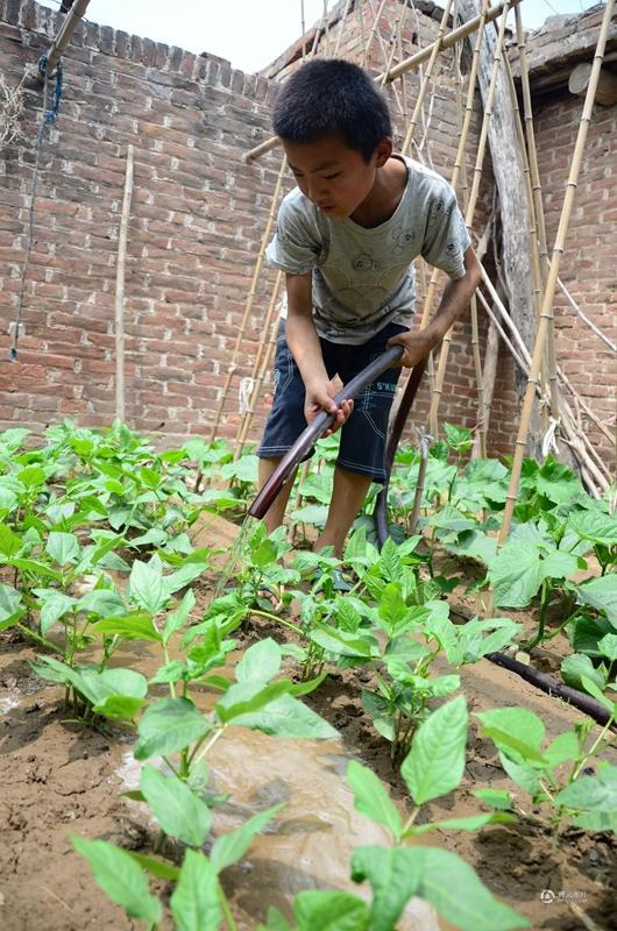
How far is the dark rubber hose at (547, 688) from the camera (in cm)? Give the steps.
Edge pixels: (493, 653), (616, 724)
Physical size: about 26.9 cm
Size in the image = sqrt((616 - 493)^2 + (724 - 653)^2) = 142 px
Focal length: about 720 px
Depth = focal length * physical size / size in the image = 720 * 26.9 / 142 = 136.4 cm
